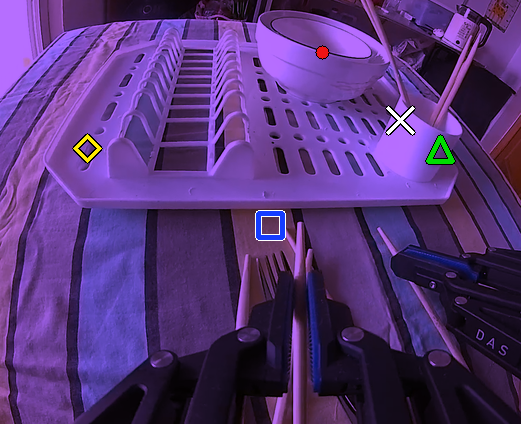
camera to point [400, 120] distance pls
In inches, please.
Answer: approx. 8.5 in
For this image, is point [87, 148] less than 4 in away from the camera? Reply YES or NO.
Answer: NO
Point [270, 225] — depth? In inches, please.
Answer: approx. 7.7 in
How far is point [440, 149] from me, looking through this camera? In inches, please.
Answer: approx. 8.1 in
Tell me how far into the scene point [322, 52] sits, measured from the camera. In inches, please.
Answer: approx. 8.5 in
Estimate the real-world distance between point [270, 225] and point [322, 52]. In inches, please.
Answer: approx. 6.2 in
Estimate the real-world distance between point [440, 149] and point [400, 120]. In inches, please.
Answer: approx. 1.8 in
